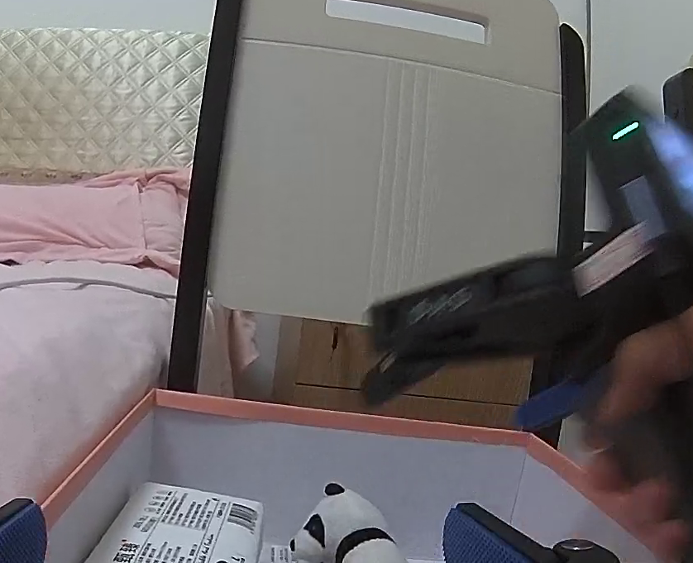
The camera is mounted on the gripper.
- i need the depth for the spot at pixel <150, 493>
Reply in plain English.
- The z-distance from the camera to the spot at pixel <150, 493> is 13.7 in.
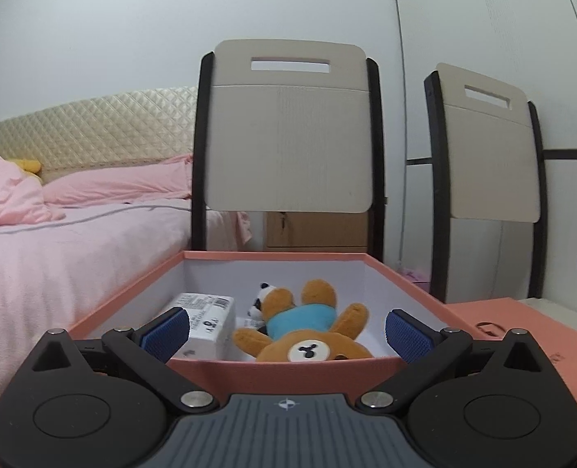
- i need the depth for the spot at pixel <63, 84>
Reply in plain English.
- The z-distance from the camera to the spot at pixel <63, 84> is 44.0 in.
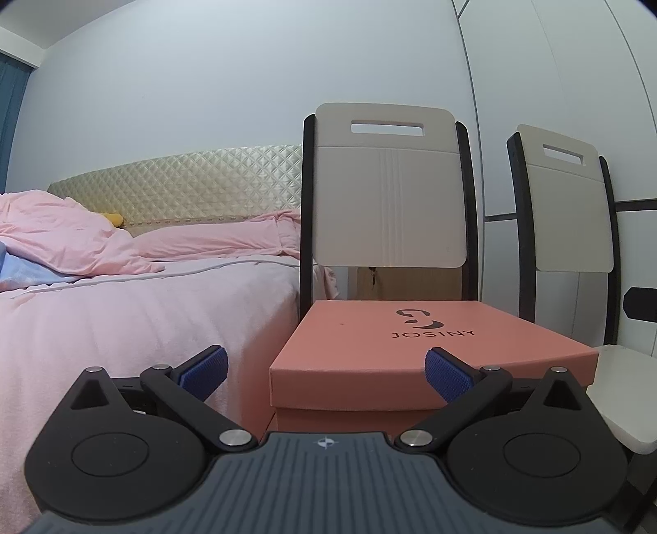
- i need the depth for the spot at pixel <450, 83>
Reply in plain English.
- The z-distance from the camera to the spot at pixel <450, 83> is 49.8 in.
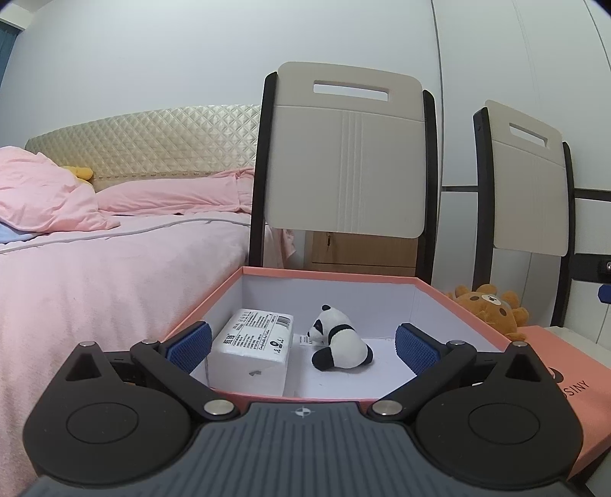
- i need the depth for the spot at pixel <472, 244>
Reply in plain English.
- The z-distance from the camera to the spot at pixel <472, 244> is 41.0 in.
